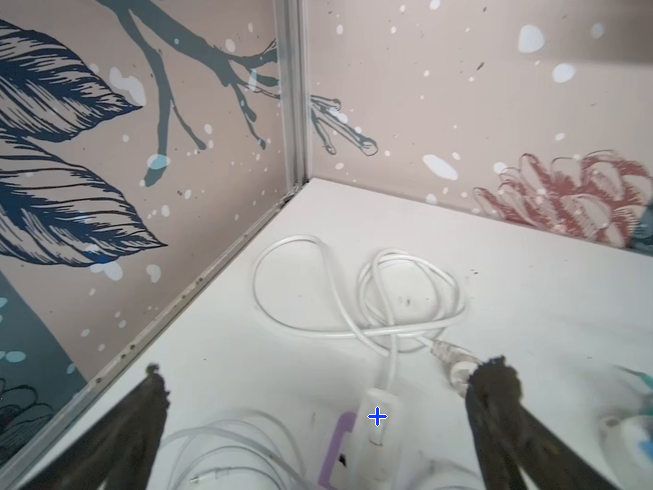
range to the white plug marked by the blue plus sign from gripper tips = 12 centimeters
